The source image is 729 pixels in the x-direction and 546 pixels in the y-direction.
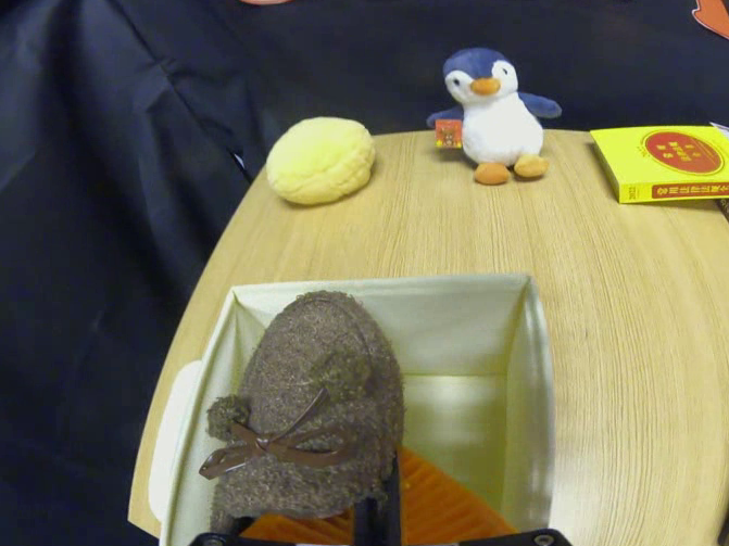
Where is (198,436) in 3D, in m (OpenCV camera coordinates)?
(-0.108, 0.116, 0.186)

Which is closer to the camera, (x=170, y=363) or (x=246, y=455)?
(x=246, y=455)

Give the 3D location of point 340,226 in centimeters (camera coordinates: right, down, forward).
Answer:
(-3.4, -7.7, 50.2)

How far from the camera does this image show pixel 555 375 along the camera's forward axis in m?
0.293

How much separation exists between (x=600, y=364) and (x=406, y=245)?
27.8cm

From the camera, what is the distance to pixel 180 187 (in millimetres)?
831

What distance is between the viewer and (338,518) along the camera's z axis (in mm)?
80

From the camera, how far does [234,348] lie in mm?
238

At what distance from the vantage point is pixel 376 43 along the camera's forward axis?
556 millimetres

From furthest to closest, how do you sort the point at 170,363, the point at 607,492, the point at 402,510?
the point at 170,363
the point at 607,492
the point at 402,510

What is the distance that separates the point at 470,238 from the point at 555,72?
0.441 m

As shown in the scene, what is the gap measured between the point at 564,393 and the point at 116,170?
3.361 ft

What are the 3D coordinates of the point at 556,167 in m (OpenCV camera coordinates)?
(0.295, -0.197, 0.478)

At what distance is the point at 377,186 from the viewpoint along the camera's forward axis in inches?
21.41

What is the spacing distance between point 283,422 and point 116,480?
2.767 ft

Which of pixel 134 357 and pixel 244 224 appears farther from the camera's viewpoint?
pixel 134 357

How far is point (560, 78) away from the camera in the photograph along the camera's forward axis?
490 millimetres

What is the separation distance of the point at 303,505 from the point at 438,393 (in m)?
0.223

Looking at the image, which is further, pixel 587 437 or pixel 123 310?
pixel 123 310

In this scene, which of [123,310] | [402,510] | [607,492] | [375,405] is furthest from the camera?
[123,310]

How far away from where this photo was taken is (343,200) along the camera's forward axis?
0.540 metres

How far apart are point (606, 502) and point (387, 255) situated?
0.401m

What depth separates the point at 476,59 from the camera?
0.370 meters
